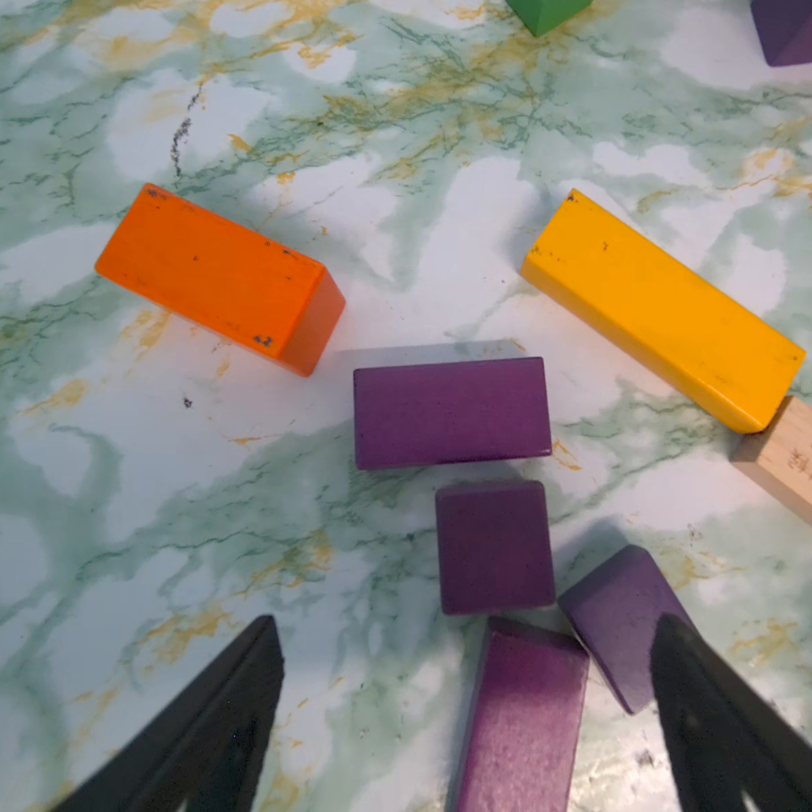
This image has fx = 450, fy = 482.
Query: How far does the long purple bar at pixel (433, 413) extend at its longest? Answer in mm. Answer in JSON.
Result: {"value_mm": 59}
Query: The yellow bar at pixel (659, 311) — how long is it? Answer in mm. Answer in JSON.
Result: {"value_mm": 90}
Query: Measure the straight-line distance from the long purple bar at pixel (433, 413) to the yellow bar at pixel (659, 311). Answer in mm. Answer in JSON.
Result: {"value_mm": 78}
